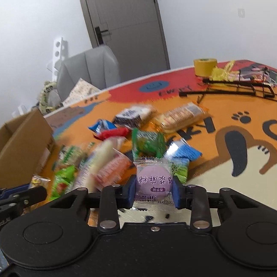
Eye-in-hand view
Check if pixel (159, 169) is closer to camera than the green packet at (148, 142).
Yes.
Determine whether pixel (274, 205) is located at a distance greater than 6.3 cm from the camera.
Yes.
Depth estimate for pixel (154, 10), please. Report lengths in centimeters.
148.2 cm.
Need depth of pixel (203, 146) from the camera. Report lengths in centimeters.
23.4 cm.
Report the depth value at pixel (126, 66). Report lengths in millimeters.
1867 mm.
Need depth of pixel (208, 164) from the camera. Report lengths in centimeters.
20.4 cm.
